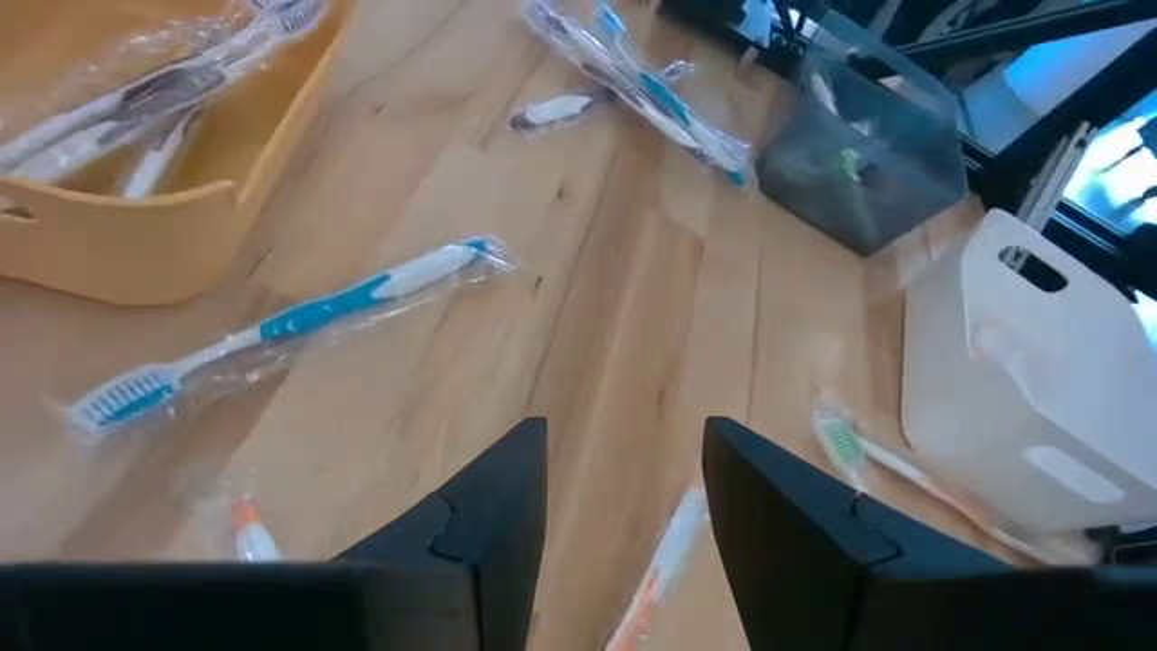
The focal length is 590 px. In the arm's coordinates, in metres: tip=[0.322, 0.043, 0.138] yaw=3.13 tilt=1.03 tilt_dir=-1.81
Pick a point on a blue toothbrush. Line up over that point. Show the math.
Blue toothbrush: pixel (141, 389)
Where the gripper would land: (467, 600)
Offset right in the image: about -0.129 m
Offset up in the image: about 0.057 m
Image right, in the arm's axes = (cos(yaw), sin(yaw)) = (cos(3.13), sin(3.13)) = (-1.000, 0.012)
Image up, in the arm's axes = (-sin(yaw), cos(yaw)) = (-0.012, -1.000)
Move = offset right * image right + offset up * image up = -0.129 * (-1.000, 0.012) + 0.057 * (-0.012, -1.000) = (0.128, -0.059) m
Goal = tip + move = (0.322, 0.043) + (0.128, -0.059) = (0.450, -0.016) m
Length of the move = sqrt(0.128^2 + (-0.059)^2) = 0.141 m
Lined up already (within 0.02 m)? 0.141 >= 0.02, so no
